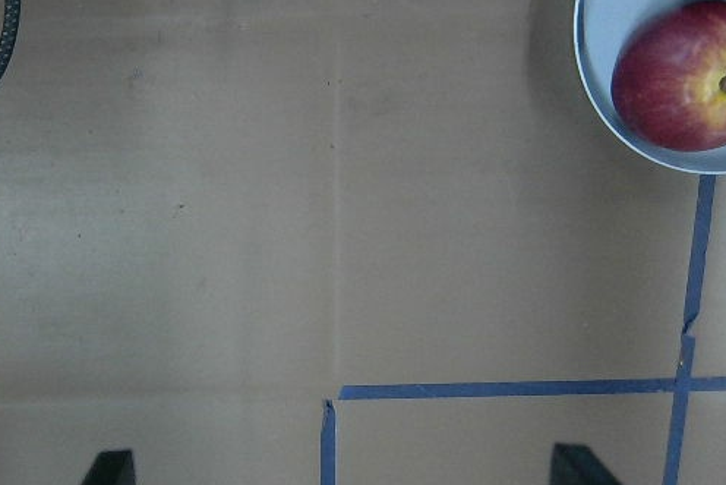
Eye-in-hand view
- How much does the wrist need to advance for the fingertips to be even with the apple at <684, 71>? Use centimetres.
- approximately 19.2cm
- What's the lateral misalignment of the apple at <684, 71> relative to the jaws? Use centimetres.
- right 18.8cm
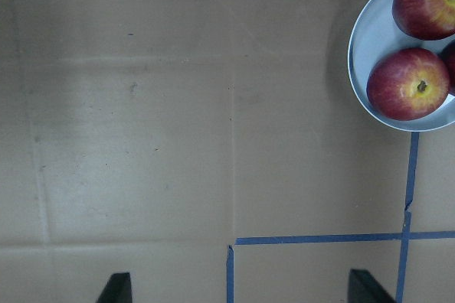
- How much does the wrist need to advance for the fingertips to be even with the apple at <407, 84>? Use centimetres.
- approximately 21.7cm
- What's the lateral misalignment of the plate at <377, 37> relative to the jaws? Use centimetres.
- right 18.3cm
